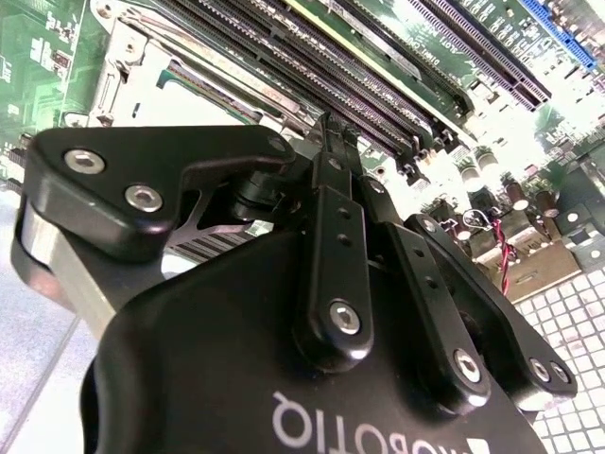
<question>Tell me how far into the scene point (341, 428) sits, measured from the camera. [cm] Round it.</question>
<answer>6 centimetres</answer>
<question>How far off is point (579, 164) from whoever took this picture? [cm] Round it.</question>
<answer>16 centimetres</answer>
<question>What is the depth value of point (596, 124)? [cm] Round it.</question>
<answer>15 centimetres</answer>
<question>how far away is point (254, 271) from the camera in this shot
[cm] Round it.</question>
<answer>8 centimetres</answer>
<question>Estimate how far from the lens point (523, 143) is. [cm] Round it.</question>
<answer>16 centimetres</answer>
<question>What distance separates point (41, 245) from the camera? [cm] Round it.</question>
<answer>8 centimetres</answer>
